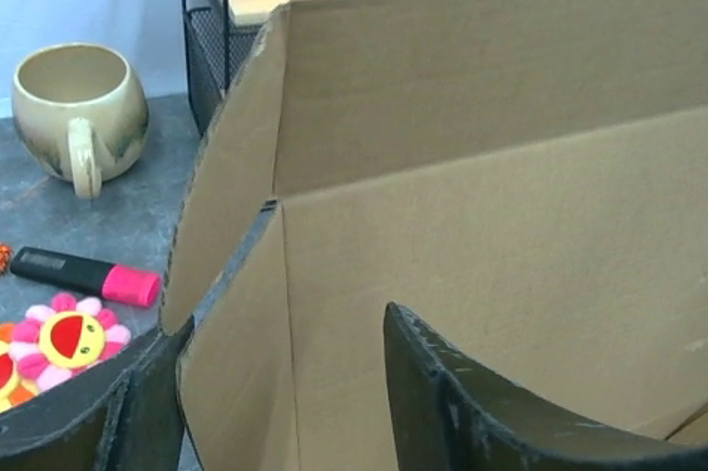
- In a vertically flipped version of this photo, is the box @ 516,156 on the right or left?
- right
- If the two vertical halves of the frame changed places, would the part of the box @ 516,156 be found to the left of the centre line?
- yes
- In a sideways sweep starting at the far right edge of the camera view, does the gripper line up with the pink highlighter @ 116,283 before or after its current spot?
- after
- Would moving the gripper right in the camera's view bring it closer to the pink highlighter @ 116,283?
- no
